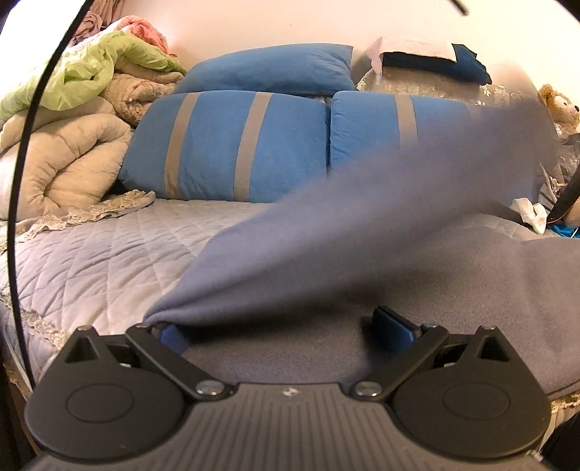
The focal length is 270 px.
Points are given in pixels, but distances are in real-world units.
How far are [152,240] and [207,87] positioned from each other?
67.8 centimetres

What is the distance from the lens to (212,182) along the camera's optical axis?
2.097 feet

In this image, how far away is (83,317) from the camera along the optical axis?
144 millimetres

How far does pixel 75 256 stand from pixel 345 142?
1.907 feet

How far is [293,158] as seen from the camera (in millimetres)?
612

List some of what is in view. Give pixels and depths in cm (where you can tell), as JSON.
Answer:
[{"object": "soft grey-violet fleece garment", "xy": [363, 232]}, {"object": "quilted pale-grey bedcover", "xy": [91, 254], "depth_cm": 24.6}]

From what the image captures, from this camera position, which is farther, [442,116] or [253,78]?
[253,78]

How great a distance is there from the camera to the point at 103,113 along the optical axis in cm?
55.1

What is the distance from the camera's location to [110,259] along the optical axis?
23.5 centimetres

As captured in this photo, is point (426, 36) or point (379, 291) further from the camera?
point (426, 36)

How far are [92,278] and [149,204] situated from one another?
48.2 centimetres

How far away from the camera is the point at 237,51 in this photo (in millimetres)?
822

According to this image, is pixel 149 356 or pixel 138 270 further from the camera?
pixel 138 270

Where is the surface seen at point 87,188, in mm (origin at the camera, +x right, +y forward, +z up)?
(-495, 519, 141)

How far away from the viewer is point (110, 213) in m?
0.48

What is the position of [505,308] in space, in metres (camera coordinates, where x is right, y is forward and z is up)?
(0.151, 0.138, -0.044)

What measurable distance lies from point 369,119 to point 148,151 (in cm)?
58.6

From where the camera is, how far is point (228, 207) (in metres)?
0.58
